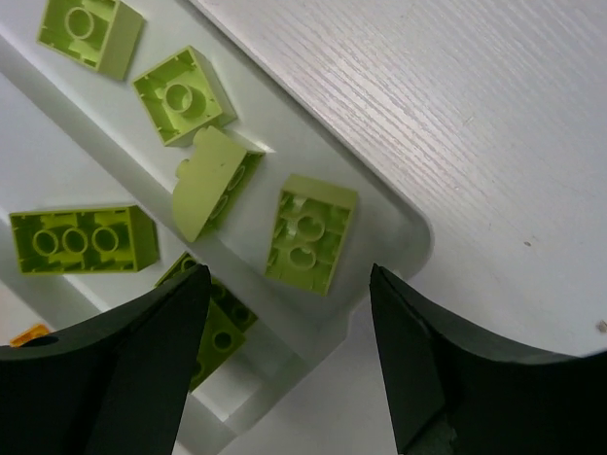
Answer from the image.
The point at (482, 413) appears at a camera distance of 0.06 metres.
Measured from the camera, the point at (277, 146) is 0.18 metres away.
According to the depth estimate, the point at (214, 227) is 0.19 metres from the camera.
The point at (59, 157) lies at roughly 0.20 metres from the camera.
